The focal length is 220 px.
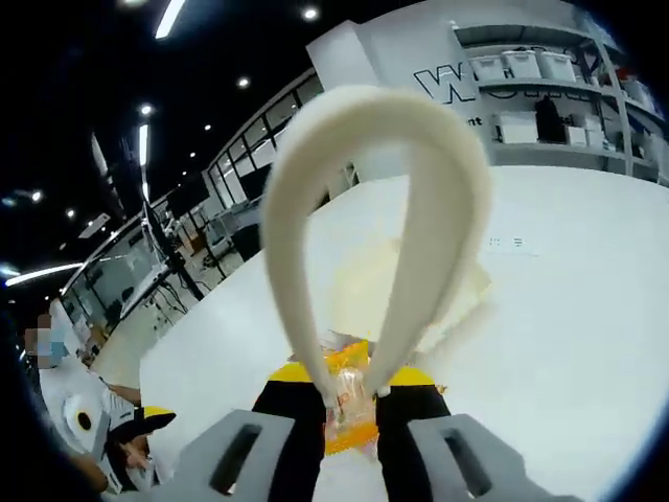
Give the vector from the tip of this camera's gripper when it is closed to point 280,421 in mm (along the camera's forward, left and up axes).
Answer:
(-75, 32, 6)

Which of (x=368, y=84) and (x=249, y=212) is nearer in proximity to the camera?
(x=368, y=84)

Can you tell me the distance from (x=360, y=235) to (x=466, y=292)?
325 mm

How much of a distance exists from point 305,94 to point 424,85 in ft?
6.697

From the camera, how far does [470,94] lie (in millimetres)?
1515

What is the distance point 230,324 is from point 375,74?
2.555 m

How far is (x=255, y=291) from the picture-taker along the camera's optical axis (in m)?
0.469

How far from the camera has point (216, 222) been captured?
12.388ft

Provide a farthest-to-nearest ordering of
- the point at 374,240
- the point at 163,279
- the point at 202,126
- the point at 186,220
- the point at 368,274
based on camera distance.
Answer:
1. the point at 186,220
2. the point at 202,126
3. the point at 163,279
4. the point at 374,240
5. the point at 368,274

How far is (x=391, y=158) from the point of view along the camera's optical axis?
224.6 cm

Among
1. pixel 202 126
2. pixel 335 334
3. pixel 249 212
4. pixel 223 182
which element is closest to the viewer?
pixel 335 334

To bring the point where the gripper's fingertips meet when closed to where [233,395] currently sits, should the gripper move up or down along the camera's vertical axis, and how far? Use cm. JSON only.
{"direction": "down", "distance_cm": 12.5}

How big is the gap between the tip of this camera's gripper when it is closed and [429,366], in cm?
10.7

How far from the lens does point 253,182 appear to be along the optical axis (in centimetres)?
265.1

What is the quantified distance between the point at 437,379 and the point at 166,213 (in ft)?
17.508

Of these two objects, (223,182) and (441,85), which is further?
(223,182)

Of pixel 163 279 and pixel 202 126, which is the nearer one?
pixel 163 279

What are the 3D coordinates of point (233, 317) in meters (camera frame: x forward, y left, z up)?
(0.405, 0.234, -0.115)

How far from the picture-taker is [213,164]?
4.631 metres

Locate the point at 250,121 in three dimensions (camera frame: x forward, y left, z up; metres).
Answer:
(3.555, 1.973, 2.869)

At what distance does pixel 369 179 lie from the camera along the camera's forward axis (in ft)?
8.407

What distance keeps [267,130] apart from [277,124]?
321 millimetres

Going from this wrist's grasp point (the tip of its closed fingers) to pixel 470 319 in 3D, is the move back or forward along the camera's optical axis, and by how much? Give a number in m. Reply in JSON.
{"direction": "forward", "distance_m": 0.089}

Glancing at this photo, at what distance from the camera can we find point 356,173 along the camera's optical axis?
2.610m

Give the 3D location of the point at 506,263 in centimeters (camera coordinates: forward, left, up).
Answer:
(26.1, -23.3, -0.2)

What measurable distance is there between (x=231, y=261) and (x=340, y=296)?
3.522 m

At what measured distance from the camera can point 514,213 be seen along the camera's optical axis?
35.4cm
